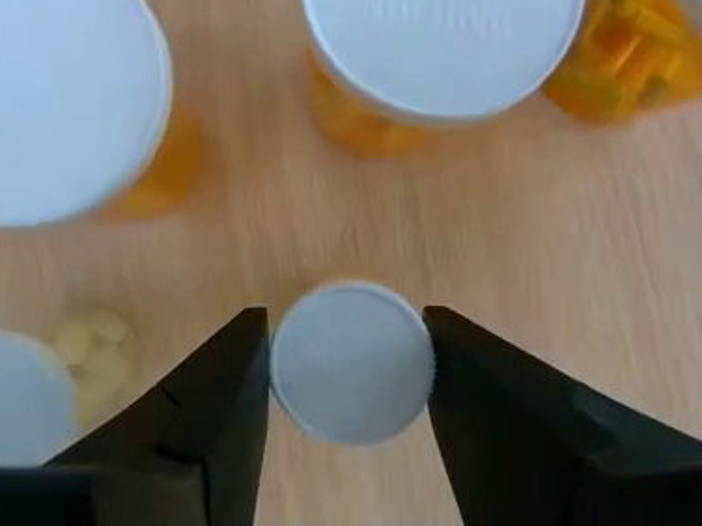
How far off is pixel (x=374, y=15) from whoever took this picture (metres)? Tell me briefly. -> It's roughly 0.093 meters from the lens.
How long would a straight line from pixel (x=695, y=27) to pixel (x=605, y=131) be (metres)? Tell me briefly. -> I get 0.065 meters.
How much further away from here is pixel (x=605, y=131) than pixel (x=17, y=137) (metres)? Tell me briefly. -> Just about 0.081 meters.
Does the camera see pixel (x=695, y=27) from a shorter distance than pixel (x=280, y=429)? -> Yes
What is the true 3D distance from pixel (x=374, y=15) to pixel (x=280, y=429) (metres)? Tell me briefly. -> They're about 0.107 meters apart.
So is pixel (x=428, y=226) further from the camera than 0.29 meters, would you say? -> No
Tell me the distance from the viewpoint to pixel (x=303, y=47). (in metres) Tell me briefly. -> I'd say 0.157 meters.
